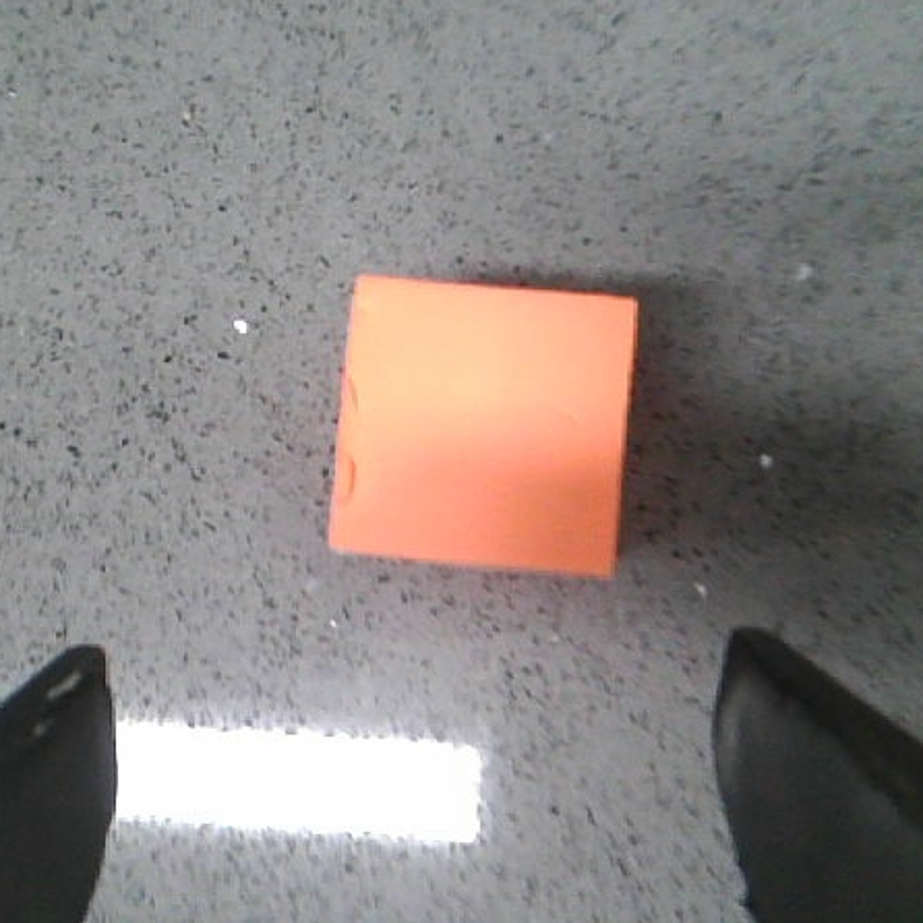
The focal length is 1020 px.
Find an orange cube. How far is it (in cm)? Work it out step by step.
Pixel: (483, 429)
Edges: (342, 412), (626, 438)
Size in the image = √((626 - 342)² + (438 - 412)²) = 285 px
Actual size ≈ 6.1 cm
Depth = focal length × actual size / size in the image = 1020 × 6.1 / 285 = 21.8 cm
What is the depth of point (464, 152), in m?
0.28
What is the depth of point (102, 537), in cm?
28.3
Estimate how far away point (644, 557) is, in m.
0.27
